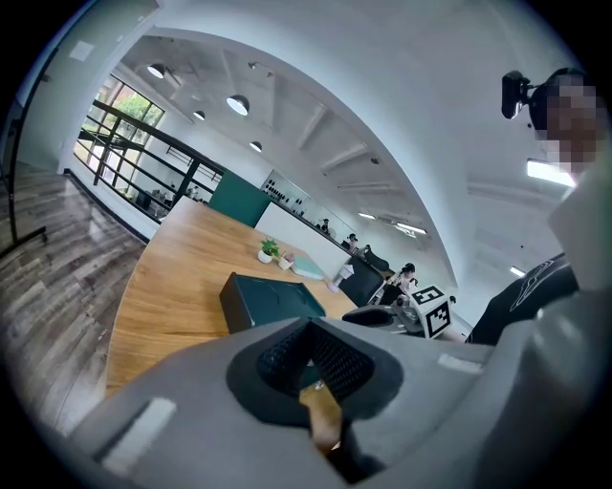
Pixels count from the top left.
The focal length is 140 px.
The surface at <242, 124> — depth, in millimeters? Estimated at 4272 mm.
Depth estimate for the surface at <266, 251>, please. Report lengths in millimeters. Its depth is about 584 mm.
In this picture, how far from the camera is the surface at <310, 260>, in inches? Around 47.8 in.
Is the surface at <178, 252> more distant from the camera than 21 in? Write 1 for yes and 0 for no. 0
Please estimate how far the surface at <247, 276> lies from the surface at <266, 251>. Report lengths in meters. About 0.271 m, straight-line.
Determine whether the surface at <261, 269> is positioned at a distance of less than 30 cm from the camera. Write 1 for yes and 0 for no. 0
